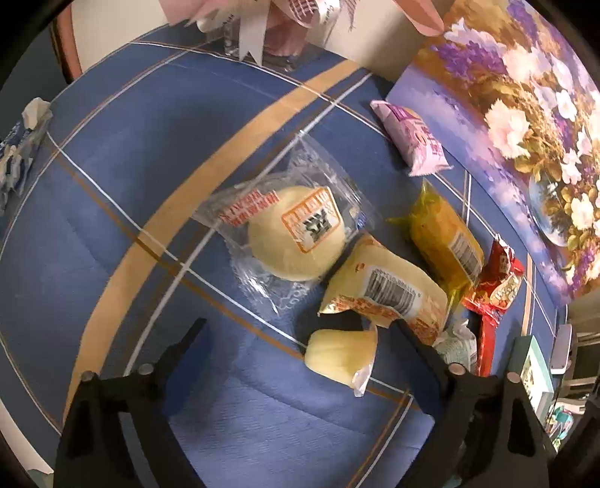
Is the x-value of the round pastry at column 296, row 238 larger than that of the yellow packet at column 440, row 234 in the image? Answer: no
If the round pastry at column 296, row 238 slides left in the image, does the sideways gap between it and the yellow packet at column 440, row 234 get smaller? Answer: no
